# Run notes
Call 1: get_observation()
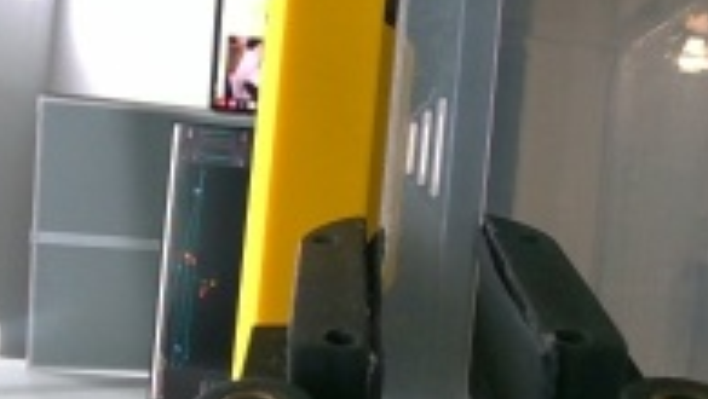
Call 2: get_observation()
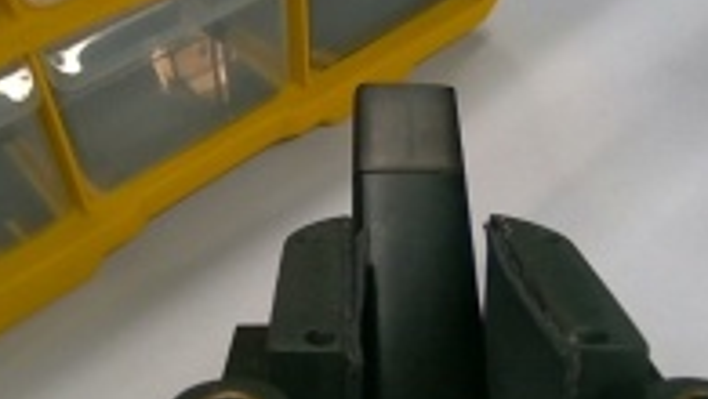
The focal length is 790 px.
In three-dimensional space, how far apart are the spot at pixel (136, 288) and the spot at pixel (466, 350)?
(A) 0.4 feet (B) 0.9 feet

B

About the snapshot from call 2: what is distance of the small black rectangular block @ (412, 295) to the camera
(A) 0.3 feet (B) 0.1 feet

A

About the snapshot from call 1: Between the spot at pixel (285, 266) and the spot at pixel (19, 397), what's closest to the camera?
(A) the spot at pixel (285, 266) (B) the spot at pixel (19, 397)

A

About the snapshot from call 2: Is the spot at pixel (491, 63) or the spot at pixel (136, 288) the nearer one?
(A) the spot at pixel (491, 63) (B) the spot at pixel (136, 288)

B

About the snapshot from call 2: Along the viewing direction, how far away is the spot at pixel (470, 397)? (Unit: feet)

0.3 feet.

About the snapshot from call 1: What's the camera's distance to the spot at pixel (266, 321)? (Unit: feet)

0.3 feet.

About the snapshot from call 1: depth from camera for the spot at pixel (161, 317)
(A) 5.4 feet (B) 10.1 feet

A

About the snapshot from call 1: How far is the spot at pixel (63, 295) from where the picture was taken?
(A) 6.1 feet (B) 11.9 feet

A

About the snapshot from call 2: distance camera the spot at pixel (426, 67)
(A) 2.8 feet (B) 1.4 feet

B

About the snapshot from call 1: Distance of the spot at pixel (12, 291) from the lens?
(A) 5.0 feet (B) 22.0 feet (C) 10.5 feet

C

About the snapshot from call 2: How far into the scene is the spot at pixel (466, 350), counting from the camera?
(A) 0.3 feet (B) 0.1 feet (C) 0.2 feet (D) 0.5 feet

A

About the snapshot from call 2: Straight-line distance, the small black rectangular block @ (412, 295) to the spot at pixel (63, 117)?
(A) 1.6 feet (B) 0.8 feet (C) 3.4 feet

B

